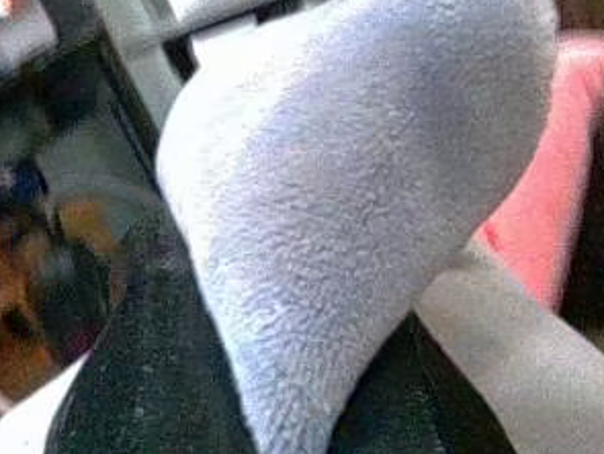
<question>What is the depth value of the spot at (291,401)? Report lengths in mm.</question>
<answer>64 millimeters.</answer>
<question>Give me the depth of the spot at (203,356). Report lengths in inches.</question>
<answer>2.5 inches.</answer>
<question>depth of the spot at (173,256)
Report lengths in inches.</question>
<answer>2.9 inches.</answer>
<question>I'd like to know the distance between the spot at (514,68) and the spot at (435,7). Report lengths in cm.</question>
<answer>0.9 centimeters.</answer>
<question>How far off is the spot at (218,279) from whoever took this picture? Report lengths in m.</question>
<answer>0.069 meters.</answer>
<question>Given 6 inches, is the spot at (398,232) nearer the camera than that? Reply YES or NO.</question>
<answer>YES.</answer>
